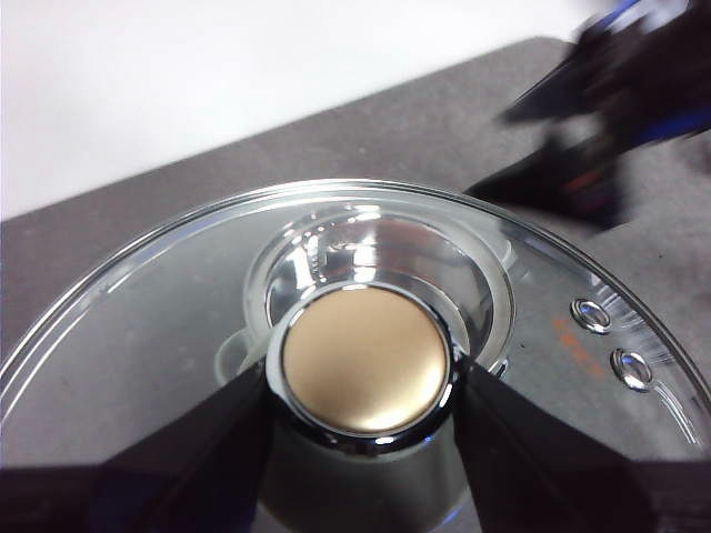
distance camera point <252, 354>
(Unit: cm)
Roughly 13.8cm
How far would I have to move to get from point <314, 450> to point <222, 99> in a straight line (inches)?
Roughly 29.1in
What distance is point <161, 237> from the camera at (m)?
Roughly 0.188m
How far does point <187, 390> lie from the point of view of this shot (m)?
Roughly 0.466m
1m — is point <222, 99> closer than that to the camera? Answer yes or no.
Yes
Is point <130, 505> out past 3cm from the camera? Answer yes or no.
Yes
